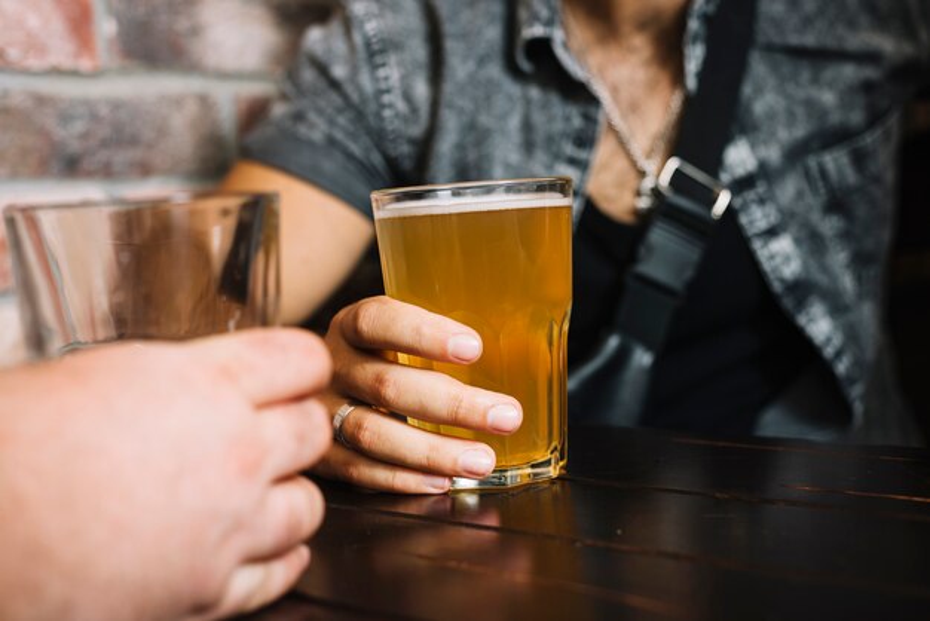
The estimated depth of the glass rim at (468, 186) from the camera is 58.6 cm.
The span of the beer glass at (493, 296) along its longest direction is 12.8 cm.
The distance from the camera to the beer glass at (493, 296) comes out to 59.8 cm.
The estimated depth of the metal buckle at (698, 180) from the camera is 89.9 cm.
